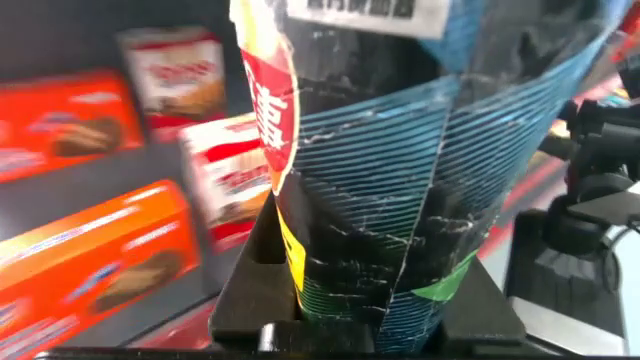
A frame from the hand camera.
depth reading for pixel [115, 318] (centimeters): 29
camera depth of pixel [142, 327] (centimeters): 29
sensor-to-pixel [214, 290] distance (centimeters): 33
